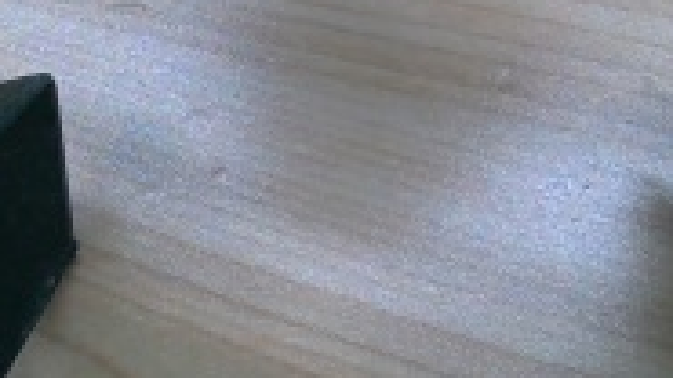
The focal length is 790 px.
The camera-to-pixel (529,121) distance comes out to 10.8 centimetres.
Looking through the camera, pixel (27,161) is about 8.0 centimetres away.
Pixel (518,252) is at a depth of 10.2 centimetres.
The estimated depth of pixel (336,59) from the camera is 11.1 centimetres.
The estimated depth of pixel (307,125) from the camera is 10.7 centimetres.
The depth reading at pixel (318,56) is 11.1 centimetres.
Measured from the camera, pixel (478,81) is 11.0 centimetres away.
